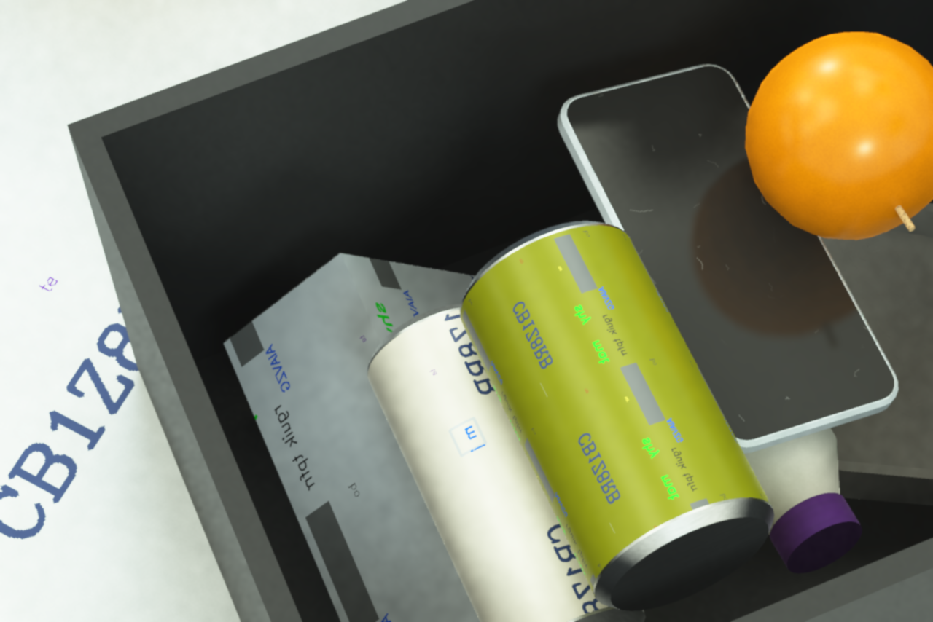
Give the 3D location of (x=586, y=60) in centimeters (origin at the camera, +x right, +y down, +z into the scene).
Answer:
(4.6, -9.6, 101.1)

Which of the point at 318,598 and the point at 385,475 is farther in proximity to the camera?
the point at 318,598

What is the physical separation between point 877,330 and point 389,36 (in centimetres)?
25.4

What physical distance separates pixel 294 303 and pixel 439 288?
0.214 feet

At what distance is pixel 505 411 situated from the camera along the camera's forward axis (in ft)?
2.980

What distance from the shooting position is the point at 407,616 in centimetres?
97.3

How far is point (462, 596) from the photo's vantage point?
959mm

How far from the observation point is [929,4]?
1.096 meters

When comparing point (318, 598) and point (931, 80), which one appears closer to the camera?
point (931, 80)

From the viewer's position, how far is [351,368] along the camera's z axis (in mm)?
998

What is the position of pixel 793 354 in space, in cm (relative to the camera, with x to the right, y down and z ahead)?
(11.7, 1.5, 94.1)

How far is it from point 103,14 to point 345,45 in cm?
28.6

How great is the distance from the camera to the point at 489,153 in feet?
3.441

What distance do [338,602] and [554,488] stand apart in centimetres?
14.5

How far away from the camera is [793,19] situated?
1.054 m

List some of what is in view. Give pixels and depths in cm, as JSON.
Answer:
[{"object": "phone", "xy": [727, 256], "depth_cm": 95.6}]

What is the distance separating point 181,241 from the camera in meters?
1.006

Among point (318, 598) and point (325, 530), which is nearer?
point (325, 530)
